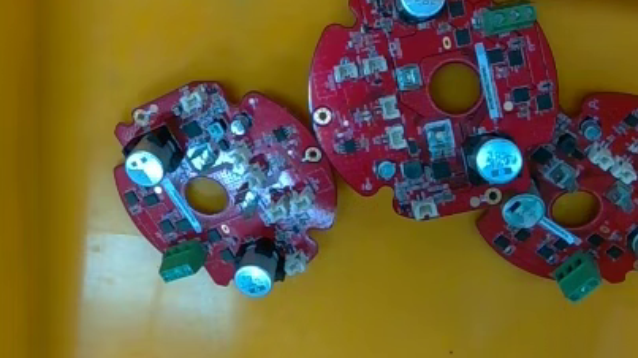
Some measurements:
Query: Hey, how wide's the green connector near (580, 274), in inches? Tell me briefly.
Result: Just about 0.7 in.
